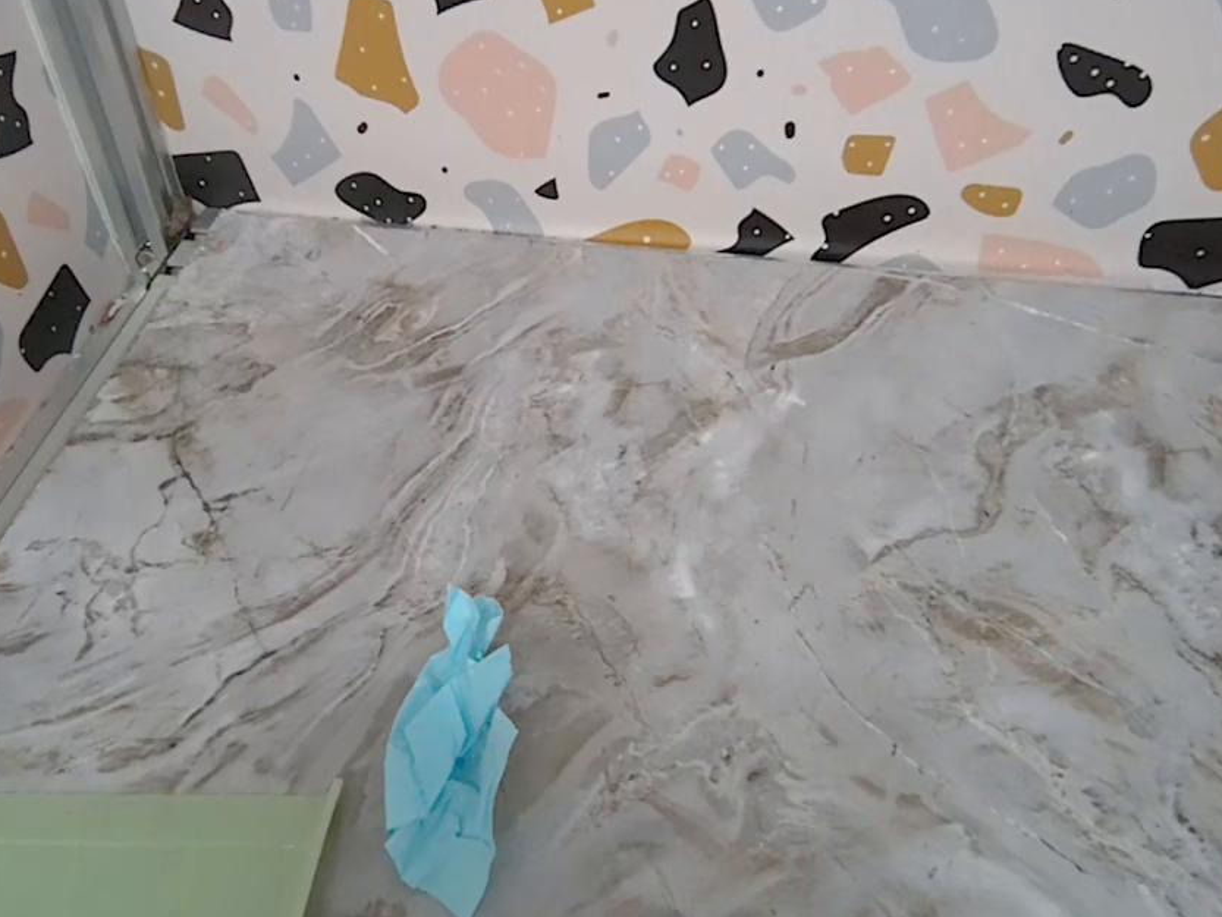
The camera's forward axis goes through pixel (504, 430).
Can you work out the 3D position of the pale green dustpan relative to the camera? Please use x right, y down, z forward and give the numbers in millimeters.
-108, 114, 286
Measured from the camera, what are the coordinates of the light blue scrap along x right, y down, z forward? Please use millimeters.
-13, 76, 296
